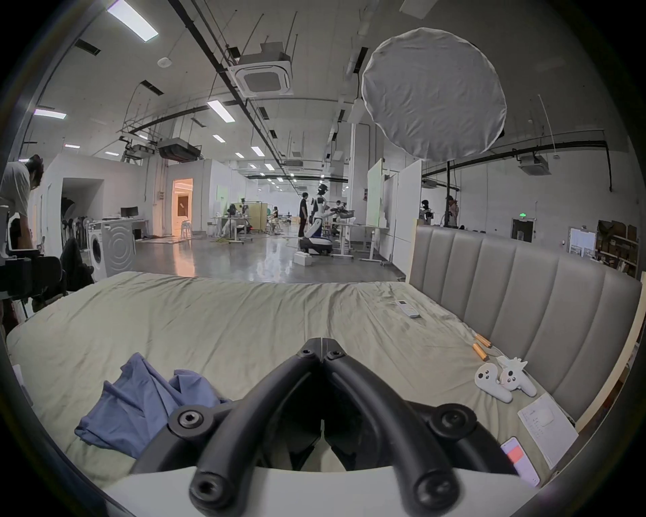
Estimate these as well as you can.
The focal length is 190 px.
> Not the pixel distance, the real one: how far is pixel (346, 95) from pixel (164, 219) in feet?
Approximately 24.7 feet.
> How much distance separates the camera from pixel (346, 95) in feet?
I'd estimate 12.8 feet.
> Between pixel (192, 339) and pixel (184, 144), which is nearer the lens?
Pixel (192, 339), by the look of it.
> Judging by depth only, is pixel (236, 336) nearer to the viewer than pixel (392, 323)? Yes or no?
Yes
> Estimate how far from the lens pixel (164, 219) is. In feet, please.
Estimated at 18.3 feet.
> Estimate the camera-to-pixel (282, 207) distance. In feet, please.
It's roughly 23.0 feet from the lens.
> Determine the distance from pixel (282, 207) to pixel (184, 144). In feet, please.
It's about 14.6 feet.
